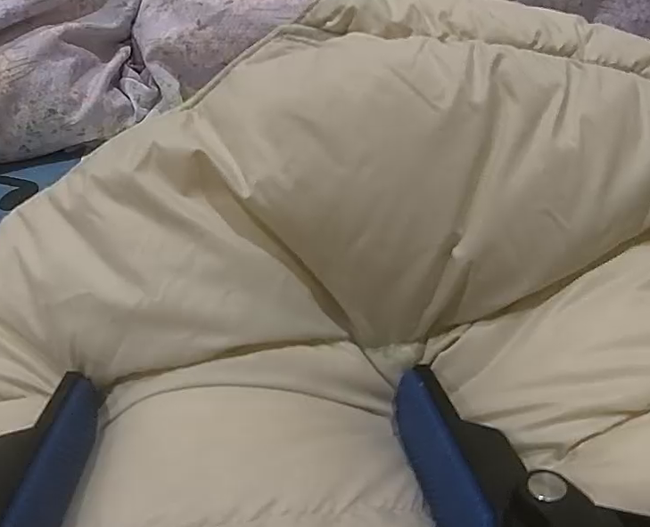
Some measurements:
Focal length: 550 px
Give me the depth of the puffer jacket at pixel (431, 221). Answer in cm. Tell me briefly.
The z-distance from the camera to the puffer jacket at pixel (431, 221) is 10.5cm.
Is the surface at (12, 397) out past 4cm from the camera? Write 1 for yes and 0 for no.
1
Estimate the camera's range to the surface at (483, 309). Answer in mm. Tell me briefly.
From where the picture was taken, the surface at (483, 309) is about 113mm away.
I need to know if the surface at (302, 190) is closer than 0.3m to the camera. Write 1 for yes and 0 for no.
1
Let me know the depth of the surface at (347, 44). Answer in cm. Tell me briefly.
The depth of the surface at (347, 44) is 10.8cm.
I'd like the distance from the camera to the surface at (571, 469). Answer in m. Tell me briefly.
The camera is separated from the surface at (571, 469) by 0.091m.
